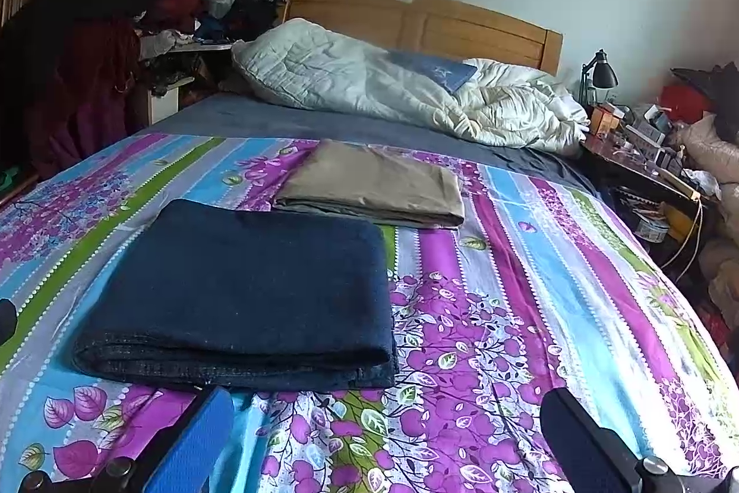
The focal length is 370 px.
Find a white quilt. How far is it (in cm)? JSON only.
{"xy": [303, 65], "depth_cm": 118.9}
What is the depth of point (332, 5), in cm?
142.6
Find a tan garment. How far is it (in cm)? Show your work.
Location: (343, 178)
Edge pixels: (294, 172), (461, 196)
Apparent span = √((461 - 294)² + (196 - 172)²) = 169 px
Physical span ≈ 30.3 cm
Depth = focal length × physical span / apparent span = 370 × 30.3 / 169 = 66.3 cm
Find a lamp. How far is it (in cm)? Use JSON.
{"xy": [603, 76], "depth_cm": 121.9}
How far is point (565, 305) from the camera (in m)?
0.48
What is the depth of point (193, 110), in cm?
106.1
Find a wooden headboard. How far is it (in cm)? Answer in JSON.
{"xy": [435, 25], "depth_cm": 143.9}
